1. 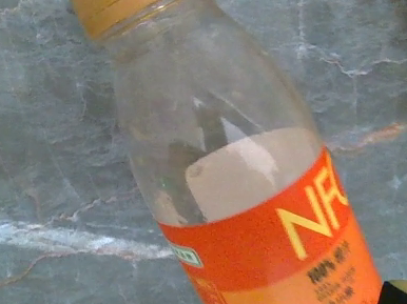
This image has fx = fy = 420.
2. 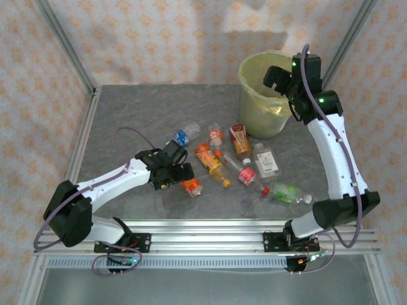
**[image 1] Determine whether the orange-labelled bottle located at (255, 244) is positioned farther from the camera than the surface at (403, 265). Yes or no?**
no

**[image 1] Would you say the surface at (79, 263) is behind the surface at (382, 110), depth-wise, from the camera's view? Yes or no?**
no

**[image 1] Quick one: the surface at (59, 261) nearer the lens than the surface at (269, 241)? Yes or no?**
no

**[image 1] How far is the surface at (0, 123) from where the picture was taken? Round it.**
approx. 5 in

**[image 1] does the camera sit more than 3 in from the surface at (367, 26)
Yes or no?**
yes

